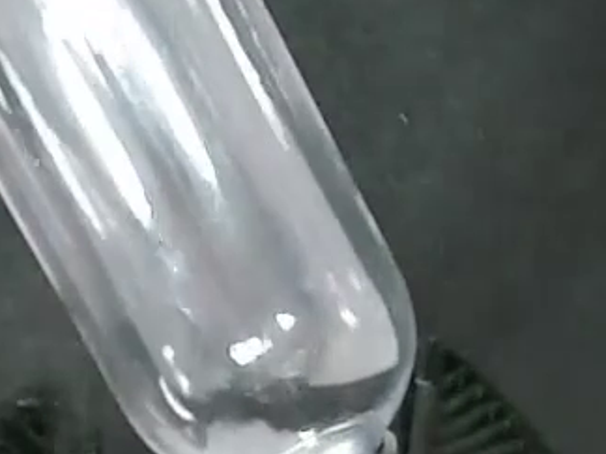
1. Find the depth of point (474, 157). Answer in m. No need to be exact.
approximately 0.17 m
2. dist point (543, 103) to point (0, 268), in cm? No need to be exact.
approximately 11 cm
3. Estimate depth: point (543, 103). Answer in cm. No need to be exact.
approximately 17 cm
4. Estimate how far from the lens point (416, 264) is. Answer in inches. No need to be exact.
approximately 7 in
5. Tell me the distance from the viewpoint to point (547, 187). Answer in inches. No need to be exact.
approximately 7 in
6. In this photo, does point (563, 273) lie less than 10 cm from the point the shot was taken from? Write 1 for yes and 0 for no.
0
